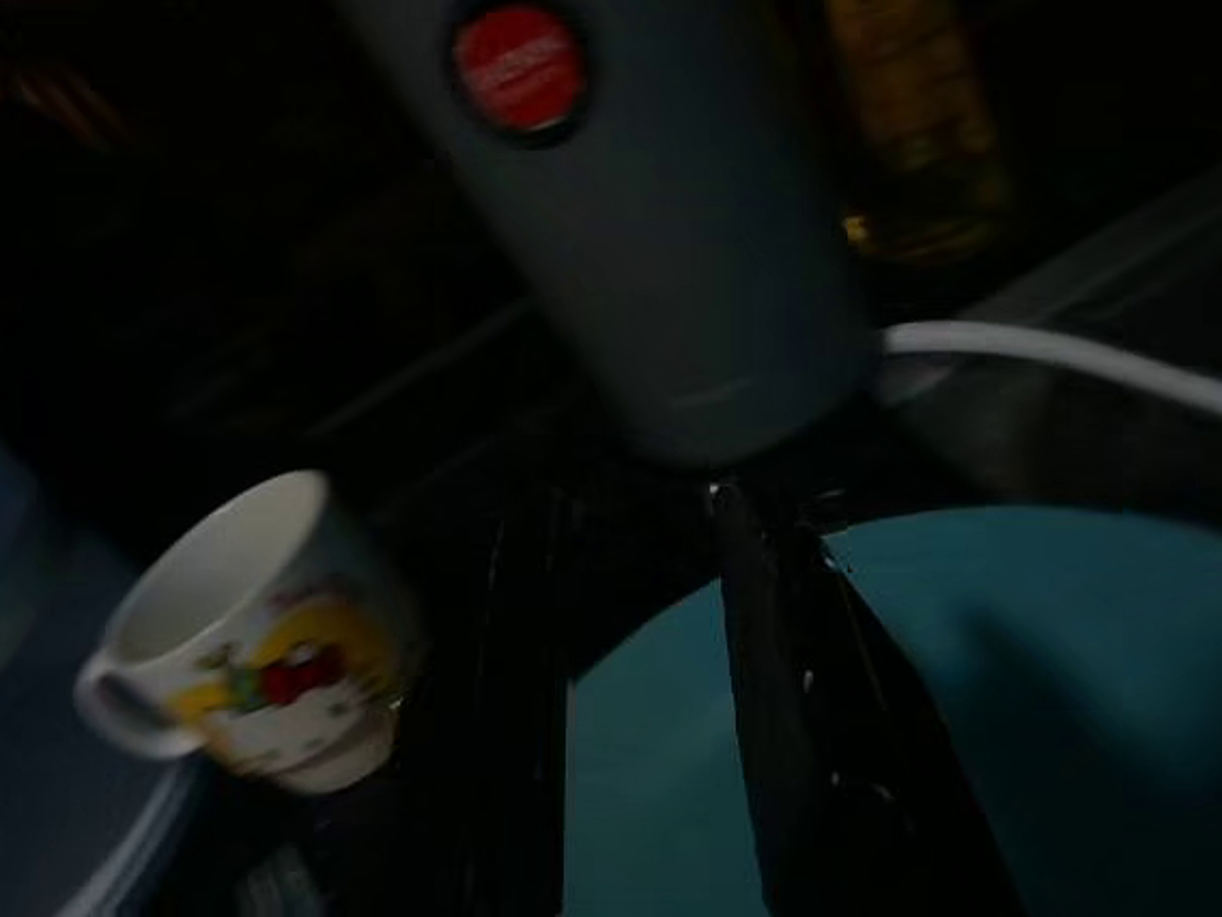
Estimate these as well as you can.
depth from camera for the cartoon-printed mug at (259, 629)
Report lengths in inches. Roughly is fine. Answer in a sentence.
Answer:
The z-distance from the camera to the cartoon-printed mug at (259, 629) is 10 in.
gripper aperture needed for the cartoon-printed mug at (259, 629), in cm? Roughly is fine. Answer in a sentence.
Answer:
Width-wise, the cartoon-printed mug at (259, 629) comes in at 11 cm.
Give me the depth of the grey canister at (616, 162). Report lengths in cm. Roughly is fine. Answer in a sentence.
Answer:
Relative to the camera, the grey canister at (616, 162) sits at a depth of 26 cm.
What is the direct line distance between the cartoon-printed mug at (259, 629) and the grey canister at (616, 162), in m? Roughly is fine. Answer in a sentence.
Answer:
Taking depth into account, the cartoon-printed mug at (259, 629) and the grey canister at (616, 162) are 0.18 m apart.
